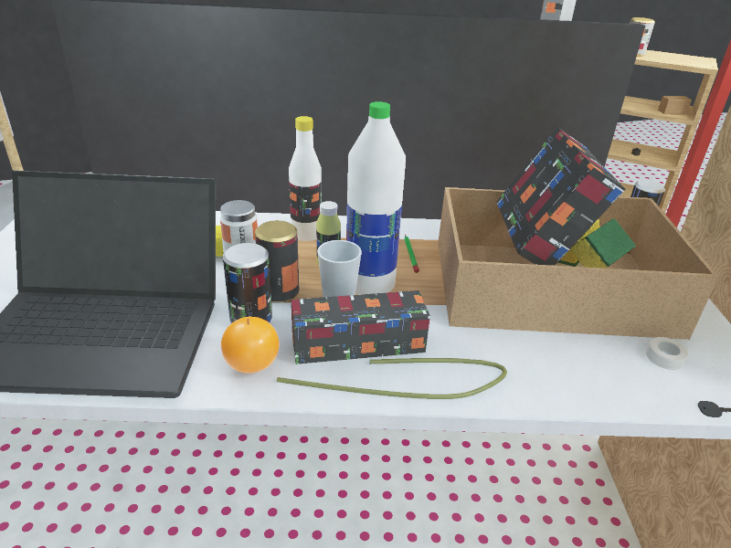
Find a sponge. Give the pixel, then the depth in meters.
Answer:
[603,246], 0.875 meters

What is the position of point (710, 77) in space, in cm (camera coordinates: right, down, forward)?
(109.5, -62.5, 182.3)

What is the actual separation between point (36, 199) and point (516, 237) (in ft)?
2.473

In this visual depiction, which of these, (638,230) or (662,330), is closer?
(662,330)

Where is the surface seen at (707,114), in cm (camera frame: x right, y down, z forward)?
(142.7, -66.5, 239.5)

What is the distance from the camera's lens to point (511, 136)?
1.436m

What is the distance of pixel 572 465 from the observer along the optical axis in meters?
1.544

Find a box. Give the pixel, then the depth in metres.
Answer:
(359, 326), 0.805 metres

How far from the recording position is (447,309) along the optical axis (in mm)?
943

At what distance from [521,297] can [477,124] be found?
68.1cm

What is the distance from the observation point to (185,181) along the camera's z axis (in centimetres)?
89.7

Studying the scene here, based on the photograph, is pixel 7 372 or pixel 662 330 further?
pixel 662 330

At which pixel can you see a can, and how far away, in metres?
[248, 281], 0.827 metres

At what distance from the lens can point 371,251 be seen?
92.0 cm

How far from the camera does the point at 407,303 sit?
2.751 ft

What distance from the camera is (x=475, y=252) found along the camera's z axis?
1097 mm

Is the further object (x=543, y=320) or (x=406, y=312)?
(x=543, y=320)

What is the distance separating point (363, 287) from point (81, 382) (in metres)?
0.439

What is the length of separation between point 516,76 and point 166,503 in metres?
1.328

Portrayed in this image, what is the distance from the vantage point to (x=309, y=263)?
1046 millimetres
